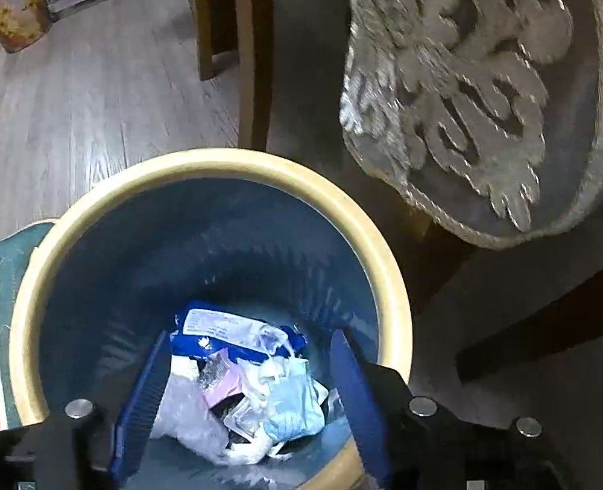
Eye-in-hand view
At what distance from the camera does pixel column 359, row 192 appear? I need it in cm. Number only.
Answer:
57.2
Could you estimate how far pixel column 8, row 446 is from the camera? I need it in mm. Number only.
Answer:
54
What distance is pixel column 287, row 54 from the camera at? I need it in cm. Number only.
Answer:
75.0
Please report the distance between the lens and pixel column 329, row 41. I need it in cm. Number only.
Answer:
77.8
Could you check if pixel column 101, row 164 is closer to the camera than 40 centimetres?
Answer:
No.
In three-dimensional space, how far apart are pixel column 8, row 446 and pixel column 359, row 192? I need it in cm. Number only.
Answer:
55.5
